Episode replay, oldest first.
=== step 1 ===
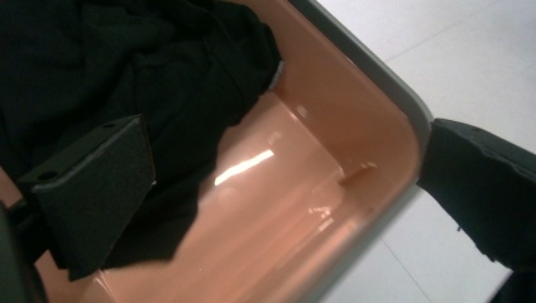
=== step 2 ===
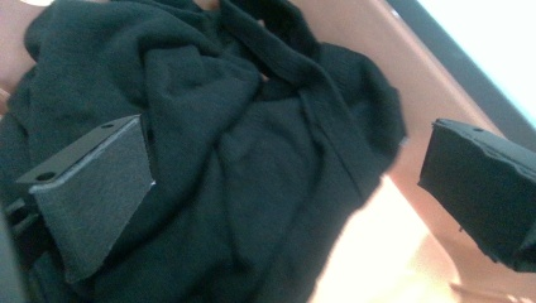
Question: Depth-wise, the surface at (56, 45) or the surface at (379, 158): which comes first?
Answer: the surface at (56, 45)

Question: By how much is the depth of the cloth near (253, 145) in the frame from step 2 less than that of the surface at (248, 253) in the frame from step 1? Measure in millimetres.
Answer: 49 millimetres

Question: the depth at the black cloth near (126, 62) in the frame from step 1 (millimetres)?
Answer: ~167 millimetres

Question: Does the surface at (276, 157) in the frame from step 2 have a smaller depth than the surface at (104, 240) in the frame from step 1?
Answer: no

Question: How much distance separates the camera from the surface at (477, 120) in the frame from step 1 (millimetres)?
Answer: ~272 millimetres

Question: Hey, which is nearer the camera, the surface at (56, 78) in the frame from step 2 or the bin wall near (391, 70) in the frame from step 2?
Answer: the surface at (56, 78) in the frame from step 2

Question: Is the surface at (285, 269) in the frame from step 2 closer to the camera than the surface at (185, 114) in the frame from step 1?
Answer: yes

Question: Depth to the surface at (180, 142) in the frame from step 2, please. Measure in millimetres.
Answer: ~114 millimetres

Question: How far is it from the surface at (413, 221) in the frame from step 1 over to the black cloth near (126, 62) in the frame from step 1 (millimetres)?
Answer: ~231 millimetres

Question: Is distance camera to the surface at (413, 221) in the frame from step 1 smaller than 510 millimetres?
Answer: yes

